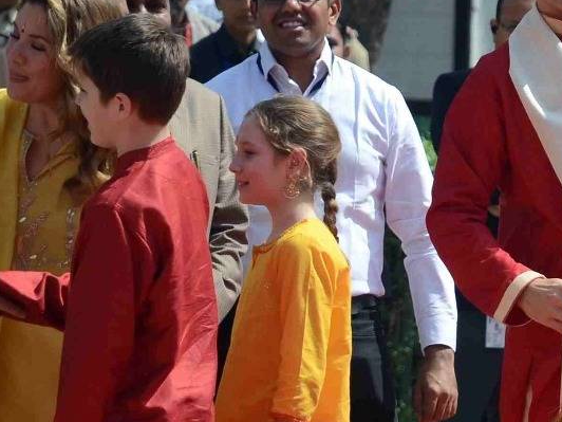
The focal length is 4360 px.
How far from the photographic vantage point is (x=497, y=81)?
33.5ft

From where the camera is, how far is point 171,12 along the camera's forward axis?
14845 mm

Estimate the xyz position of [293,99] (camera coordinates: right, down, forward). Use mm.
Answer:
(29, -262, 10299)

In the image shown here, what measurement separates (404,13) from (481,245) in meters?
21.6

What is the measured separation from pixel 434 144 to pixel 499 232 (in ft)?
22.9

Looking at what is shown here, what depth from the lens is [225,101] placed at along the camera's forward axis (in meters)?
12.0

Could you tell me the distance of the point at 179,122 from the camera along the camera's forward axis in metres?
10.6

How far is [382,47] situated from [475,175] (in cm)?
2090

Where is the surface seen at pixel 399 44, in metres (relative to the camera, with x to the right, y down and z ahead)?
(0.86, -1.19, 31.41)

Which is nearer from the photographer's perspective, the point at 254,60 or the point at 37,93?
the point at 37,93

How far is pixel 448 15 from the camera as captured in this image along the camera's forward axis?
31216 mm

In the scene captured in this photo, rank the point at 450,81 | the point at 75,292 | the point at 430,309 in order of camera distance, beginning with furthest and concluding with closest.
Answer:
1. the point at 450,81
2. the point at 430,309
3. the point at 75,292

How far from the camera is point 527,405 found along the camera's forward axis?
33.5 ft

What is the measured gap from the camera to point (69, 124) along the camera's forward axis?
1029 centimetres

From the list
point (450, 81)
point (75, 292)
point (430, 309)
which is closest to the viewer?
point (75, 292)

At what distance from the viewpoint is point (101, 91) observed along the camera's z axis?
934 centimetres

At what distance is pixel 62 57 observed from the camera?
1014 centimetres

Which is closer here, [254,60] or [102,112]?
[102,112]

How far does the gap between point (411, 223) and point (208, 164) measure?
130cm

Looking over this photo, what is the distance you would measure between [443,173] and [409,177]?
5.75 ft

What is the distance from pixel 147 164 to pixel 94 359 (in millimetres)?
547

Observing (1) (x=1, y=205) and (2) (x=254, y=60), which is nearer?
(1) (x=1, y=205)

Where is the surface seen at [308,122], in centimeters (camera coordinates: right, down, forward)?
(7, -21, 1024)
